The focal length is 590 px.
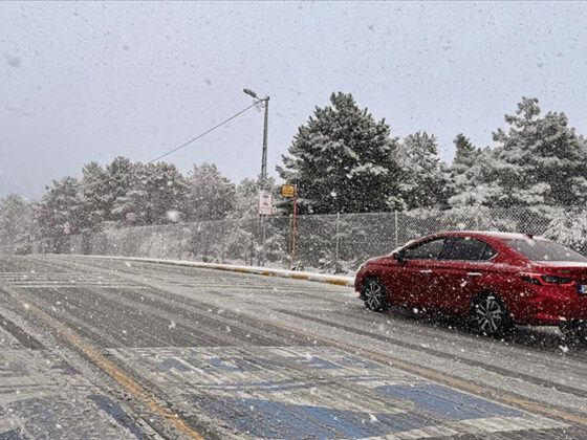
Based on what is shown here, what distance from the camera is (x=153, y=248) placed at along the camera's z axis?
36.7 m

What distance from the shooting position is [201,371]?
16.6ft

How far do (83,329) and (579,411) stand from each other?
525 cm

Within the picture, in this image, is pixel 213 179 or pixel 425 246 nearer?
pixel 425 246

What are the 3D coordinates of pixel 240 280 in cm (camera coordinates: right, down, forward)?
(-153, 173, 1680)

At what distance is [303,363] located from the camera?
18.4 ft

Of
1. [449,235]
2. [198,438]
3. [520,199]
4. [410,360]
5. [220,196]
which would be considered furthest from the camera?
[220,196]

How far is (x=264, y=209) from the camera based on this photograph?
82.0ft

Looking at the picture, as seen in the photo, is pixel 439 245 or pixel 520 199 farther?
pixel 520 199

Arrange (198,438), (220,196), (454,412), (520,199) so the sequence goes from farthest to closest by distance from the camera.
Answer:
(220,196)
(520,199)
(454,412)
(198,438)

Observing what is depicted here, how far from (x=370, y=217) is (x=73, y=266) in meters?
10.1

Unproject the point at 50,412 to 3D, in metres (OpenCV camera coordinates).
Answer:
(-1.60, 1.27, 3.79)

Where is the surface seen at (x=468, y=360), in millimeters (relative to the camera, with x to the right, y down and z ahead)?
(1805, 1460, 6143)

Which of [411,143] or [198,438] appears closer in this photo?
[198,438]

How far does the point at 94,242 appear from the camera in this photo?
48.8m

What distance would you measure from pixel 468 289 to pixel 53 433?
6.22 m

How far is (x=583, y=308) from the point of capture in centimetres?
745

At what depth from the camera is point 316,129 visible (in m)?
34.2

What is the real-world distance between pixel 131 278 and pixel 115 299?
5.06m

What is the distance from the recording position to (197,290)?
483 inches

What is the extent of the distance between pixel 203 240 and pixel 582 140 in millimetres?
22043

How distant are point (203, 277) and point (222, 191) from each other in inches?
2069

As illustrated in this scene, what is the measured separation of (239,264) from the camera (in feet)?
89.7
